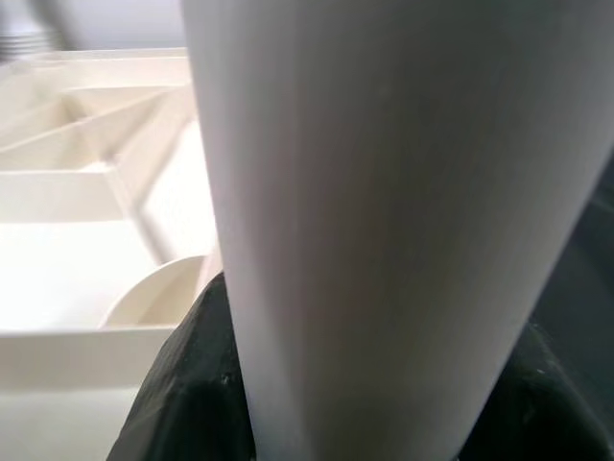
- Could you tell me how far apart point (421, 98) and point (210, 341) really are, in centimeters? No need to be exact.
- Close to 5 centimeters.
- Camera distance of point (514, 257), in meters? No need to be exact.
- The camera is 0.05 meters from point (514, 257).
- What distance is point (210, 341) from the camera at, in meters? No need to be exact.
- That's 0.06 meters.
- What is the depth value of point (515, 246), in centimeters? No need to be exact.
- Its depth is about 5 centimeters.
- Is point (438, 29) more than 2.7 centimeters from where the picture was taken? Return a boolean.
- True
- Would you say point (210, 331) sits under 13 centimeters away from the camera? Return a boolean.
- True
